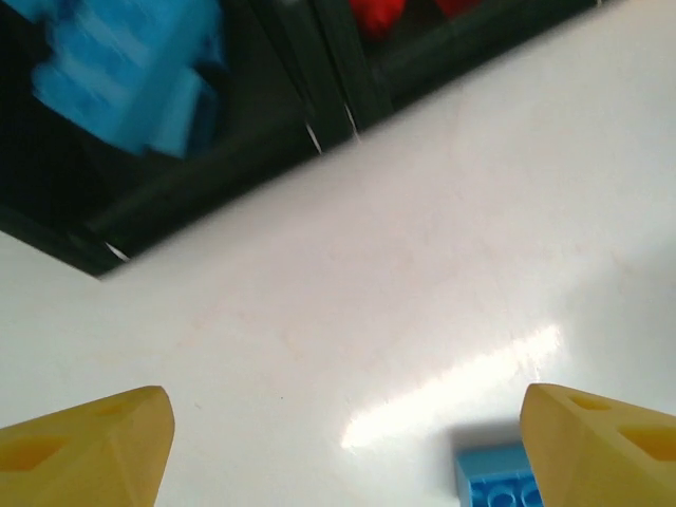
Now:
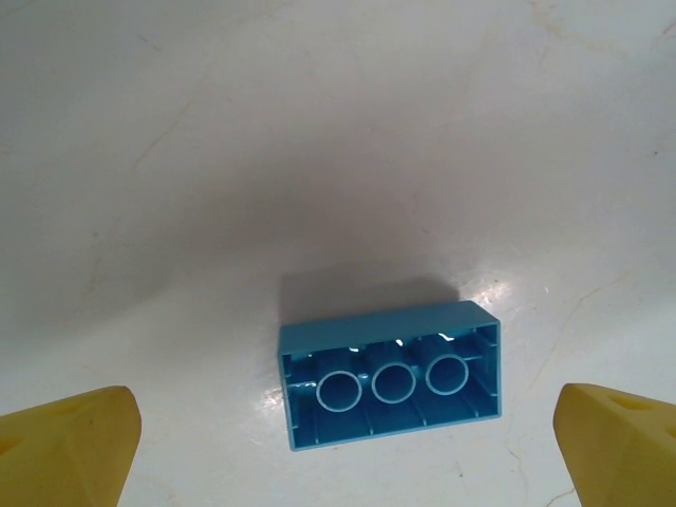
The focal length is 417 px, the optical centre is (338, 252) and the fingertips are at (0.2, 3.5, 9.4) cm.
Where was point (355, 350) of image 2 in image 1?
[518, 476]
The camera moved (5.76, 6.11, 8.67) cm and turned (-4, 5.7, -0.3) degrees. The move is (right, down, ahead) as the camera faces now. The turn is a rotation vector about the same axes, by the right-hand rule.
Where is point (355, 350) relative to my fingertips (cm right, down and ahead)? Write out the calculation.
Same point in image 1: (518, 476)
Lens distortion: small
With the camera's turn undone = (518, 476) rotated by (4, -5.7, 0.3) degrees = (465, 433)
Disparity in x = 465 - 355 = 110 px
Pixels from centre = 465 - 338 = 127 px
Depth = (focal length * move right - pixels from centre * move ahead) / disparity = (417 * 5.76 - 127 * 8.67) / 110 = (2401.92 - 1101.09) / 110 = 1300.83 / 110 = 11.8 cm
Right of the camera = (x - centre x) * depth / focal length = (355 - 338) * 11.8 / 417 = 0.5 cm
Down from the camera = (y - centre y) * depth / focal length = (350 - 252) * 11.8 / 417 = 2.8 cm
Offset = (right, down, depth) - fingertips = (0.5, 2.8, 11.8) - (0.2, 3.5, 9.4) = (0.3, -0.7, 2.4) cm
Between the fingers? no
